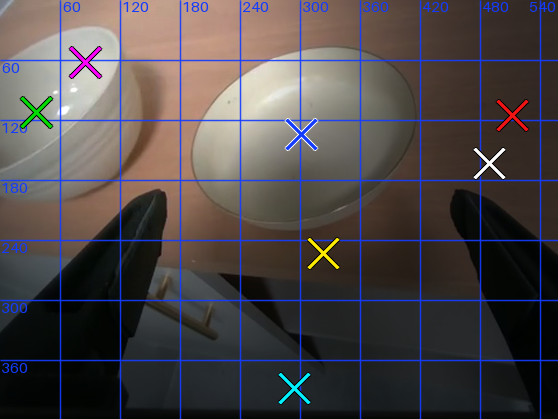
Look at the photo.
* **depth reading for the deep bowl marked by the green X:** 0.341 m
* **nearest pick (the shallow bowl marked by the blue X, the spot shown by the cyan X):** The shallow bowl marked by the blue X
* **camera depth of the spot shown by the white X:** 0.228 m
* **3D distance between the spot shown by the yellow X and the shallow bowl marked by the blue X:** 0.100 m
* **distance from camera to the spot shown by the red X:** 0.244 m
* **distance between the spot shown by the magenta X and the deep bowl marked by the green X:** 0.063 m
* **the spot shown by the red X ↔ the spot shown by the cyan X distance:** 0.845 m
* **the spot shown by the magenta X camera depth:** 0.336 m
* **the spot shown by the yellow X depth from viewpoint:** 0.223 m
